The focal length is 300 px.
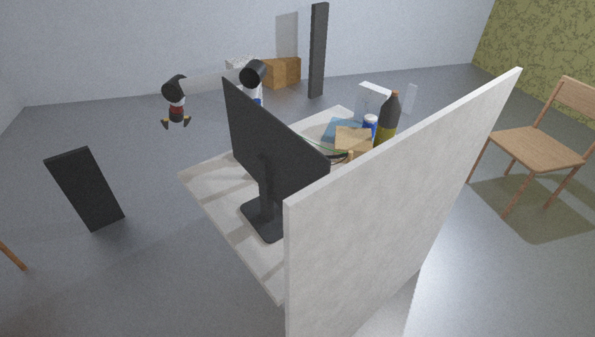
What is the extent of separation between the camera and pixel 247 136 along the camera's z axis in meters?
1.028

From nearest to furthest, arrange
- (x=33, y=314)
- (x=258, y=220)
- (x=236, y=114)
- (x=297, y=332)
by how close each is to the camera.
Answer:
(x=297, y=332), (x=236, y=114), (x=258, y=220), (x=33, y=314)

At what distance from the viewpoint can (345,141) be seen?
4.529ft

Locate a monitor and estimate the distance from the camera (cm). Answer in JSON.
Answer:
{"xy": [274, 160], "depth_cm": 91.9}

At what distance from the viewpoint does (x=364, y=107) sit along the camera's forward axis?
158.9 centimetres

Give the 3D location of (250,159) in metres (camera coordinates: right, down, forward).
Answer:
(-0.170, -0.034, 1.088)

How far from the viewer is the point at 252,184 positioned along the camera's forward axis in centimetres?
126.4

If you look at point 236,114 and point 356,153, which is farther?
point 356,153

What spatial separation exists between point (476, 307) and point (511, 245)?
58.7 cm

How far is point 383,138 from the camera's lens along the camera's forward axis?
4.464 feet

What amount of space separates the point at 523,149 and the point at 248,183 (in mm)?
1846

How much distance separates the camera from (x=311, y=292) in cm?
82.7

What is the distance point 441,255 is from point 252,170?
4.694 ft

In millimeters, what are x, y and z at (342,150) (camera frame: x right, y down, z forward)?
(197, -79, 1339)

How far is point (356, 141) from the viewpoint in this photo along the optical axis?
1382 millimetres

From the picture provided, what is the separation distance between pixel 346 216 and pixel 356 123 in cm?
101.4

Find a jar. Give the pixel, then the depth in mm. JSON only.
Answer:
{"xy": [370, 123], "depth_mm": 1473}

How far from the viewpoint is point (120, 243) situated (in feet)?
6.330

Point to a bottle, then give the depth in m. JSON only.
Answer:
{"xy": [388, 119], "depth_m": 1.297}

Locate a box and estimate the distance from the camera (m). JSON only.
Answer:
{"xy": [352, 141], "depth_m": 1.381}

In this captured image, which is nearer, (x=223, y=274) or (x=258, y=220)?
(x=258, y=220)
